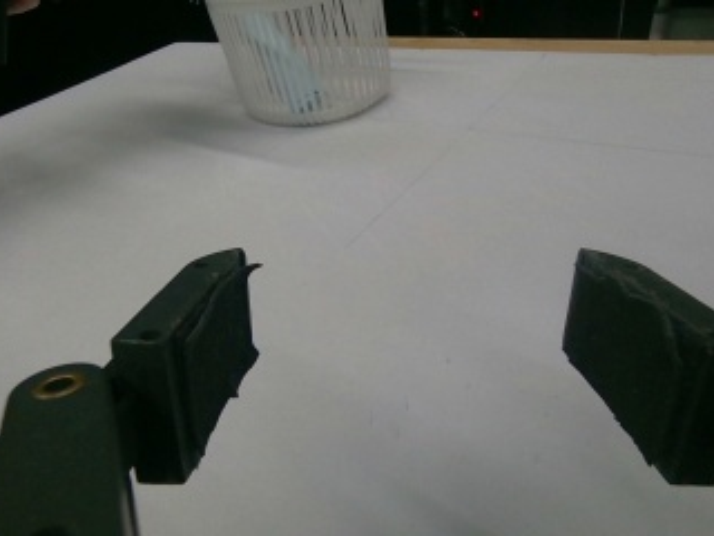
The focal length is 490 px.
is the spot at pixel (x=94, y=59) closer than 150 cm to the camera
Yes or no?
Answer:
Yes.
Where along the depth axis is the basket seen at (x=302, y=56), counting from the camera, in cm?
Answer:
32.7 cm.
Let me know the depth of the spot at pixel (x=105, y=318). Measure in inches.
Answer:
8.9 in.
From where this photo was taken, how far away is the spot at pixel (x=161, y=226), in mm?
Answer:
283 mm.
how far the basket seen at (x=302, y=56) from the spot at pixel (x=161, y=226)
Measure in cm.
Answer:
14.7 cm.
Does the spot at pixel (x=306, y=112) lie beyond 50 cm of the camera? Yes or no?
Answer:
No.
